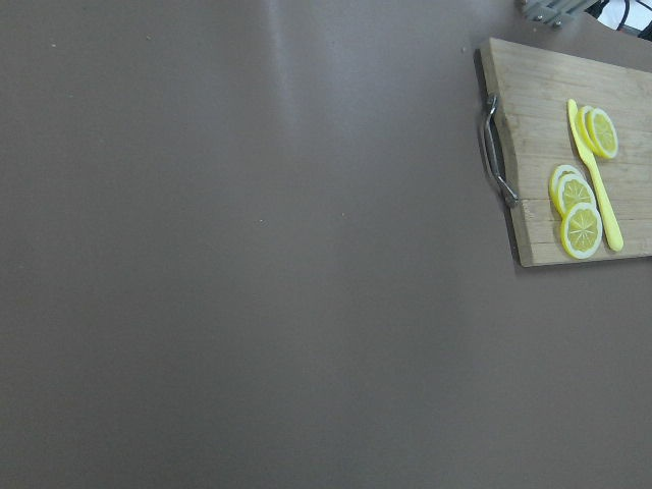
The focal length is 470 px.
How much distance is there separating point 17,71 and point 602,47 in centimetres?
65.0

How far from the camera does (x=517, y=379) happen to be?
436mm

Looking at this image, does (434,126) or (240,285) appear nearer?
(240,285)

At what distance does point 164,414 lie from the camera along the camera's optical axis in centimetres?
30.1

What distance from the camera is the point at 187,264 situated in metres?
0.326

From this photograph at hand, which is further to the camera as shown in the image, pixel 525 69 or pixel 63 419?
pixel 525 69

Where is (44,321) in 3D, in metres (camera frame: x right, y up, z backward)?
(-0.169, -0.044, -0.283)

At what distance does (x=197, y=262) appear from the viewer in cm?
33.0

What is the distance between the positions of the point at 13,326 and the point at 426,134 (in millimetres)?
359

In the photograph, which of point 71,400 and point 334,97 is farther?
point 334,97

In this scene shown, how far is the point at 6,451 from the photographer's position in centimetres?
26.2

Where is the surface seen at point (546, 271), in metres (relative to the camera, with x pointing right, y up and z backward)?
(0.224, -0.025, -0.482)

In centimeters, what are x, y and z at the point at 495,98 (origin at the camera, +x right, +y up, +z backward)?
(17.2, 15.1, -48.1)

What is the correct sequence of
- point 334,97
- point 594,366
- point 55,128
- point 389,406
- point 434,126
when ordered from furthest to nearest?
point 594,366
point 434,126
point 334,97
point 389,406
point 55,128

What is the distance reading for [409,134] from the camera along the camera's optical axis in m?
0.437

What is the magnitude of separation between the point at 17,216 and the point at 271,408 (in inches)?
8.02

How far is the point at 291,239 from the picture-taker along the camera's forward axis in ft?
1.197

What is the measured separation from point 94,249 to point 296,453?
19.5 cm

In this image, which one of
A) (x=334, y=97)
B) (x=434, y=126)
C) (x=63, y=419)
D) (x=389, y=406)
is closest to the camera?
(x=63, y=419)

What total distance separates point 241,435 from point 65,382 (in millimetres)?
115

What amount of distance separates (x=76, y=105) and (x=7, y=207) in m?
0.081

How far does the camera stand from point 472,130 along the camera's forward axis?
1.554 ft

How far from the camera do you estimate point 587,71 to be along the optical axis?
556mm
